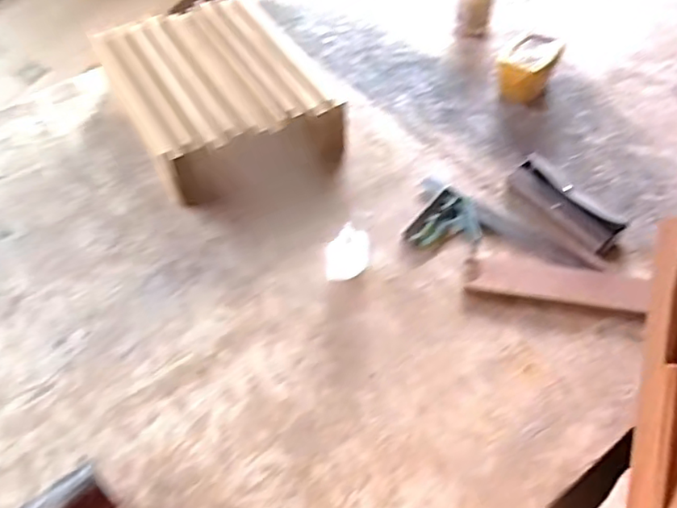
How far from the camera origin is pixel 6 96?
1.849m

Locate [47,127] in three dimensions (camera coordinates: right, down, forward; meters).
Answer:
(-0.455, -0.198, 0.969)

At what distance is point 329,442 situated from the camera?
649 millimetres

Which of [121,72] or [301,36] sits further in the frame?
[301,36]

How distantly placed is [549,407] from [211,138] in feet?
1.730

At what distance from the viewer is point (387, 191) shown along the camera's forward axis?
0.841 metres

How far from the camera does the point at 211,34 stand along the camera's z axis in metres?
0.930

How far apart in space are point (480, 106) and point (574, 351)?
17.69 inches

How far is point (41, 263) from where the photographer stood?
0.807 meters

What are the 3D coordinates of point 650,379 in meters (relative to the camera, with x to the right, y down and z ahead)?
(0.184, 0.074, 0.359)

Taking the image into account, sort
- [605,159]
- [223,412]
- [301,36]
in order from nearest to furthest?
[223,412] → [605,159] → [301,36]

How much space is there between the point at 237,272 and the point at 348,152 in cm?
25.4

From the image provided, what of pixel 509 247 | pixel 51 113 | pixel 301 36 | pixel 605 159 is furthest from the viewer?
pixel 301 36

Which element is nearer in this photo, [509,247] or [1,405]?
[1,405]

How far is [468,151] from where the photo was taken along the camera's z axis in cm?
89.4

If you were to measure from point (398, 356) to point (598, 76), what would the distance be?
636 millimetres

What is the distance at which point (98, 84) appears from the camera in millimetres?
1031

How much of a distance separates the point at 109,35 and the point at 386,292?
0.573 meters

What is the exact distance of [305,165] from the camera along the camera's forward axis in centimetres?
83.8

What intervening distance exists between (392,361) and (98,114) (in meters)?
0.631

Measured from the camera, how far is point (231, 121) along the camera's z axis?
2.689ft

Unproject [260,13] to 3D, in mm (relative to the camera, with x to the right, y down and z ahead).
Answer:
(-122, -375, 963)

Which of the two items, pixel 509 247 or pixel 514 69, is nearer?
pixel 509 247
